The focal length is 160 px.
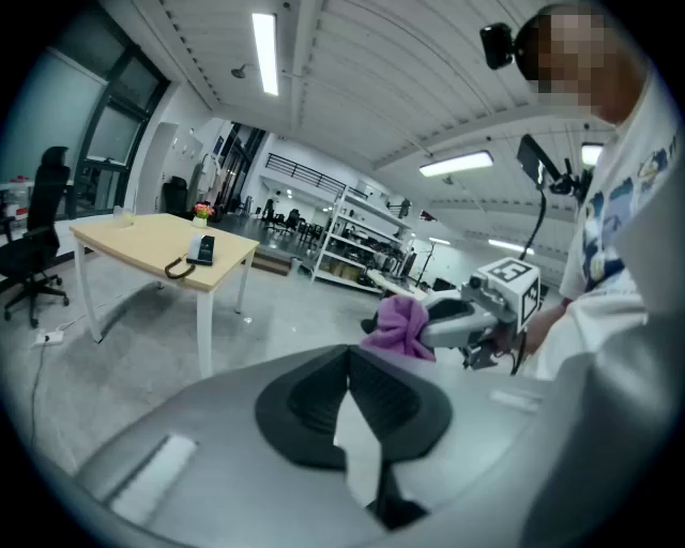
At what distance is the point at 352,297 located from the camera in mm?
3098

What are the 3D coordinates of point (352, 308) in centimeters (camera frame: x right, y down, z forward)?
(15.0, 64.4, 257.9)

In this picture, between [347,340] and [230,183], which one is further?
[230,183]

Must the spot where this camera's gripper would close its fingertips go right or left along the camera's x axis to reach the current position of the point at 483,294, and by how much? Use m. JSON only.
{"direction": "right", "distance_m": 0.188}

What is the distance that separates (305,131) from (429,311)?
12.165 feet

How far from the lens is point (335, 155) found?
9.572 ft

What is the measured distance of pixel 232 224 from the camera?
12.959 ft

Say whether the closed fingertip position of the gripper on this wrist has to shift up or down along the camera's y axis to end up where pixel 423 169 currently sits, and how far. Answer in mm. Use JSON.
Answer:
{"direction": "up", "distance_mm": 1519}

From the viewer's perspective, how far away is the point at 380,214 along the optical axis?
314.5cm

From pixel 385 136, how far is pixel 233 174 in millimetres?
5238

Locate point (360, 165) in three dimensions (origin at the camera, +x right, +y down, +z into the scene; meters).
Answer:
(0.355, -2.215, 3.086)

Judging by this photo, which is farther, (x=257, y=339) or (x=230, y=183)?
(x=230, y=183)

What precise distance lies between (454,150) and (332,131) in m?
2.075

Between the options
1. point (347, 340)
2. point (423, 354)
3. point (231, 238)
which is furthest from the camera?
point (347, 340)

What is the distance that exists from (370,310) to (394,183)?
2.879 m

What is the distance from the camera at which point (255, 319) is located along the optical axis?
145.5 cm

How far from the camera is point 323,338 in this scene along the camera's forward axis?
1602 millimetres

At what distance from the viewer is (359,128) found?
7.005 ft

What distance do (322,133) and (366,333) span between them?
3.547m

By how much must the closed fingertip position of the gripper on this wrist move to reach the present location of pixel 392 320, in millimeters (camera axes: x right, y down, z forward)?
(45, 3, 58)

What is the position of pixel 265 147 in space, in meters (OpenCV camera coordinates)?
(-3.053, -4.826, 5.123)

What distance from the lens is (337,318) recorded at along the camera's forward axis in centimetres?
211.5

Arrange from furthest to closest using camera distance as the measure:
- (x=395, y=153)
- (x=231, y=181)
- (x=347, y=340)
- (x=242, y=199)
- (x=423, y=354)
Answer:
1. (x=242, y=199)
2. (x=231, y=181)
3. (x=395, y=153)
4. (x=347, y=340)
5. (x=423, y=354)

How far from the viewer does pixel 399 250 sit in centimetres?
342.8

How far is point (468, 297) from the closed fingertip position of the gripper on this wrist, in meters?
0.206

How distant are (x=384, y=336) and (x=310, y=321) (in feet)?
5.853
